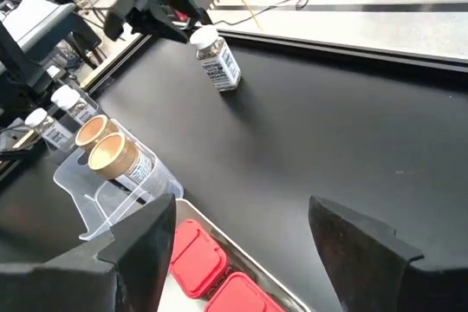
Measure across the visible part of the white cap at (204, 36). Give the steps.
True span ≈ 4.2 cm
Edges: (195, 45), (215, 27)
Span in pixels = sqrt((215 - 195)^2 + (45 - 27)^2) = 27 px
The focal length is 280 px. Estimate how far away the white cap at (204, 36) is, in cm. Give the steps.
Depth = focal length * true span / span in pixels = 280 * 4.2 / 27 = 43.6 cm
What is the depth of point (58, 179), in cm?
45.1
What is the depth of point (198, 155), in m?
0.45
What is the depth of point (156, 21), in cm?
38.6
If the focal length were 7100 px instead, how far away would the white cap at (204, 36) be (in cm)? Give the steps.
Depth = focal length * true span / span in pixels = 7100 * 4.2 / 27 = 1104.4 cm
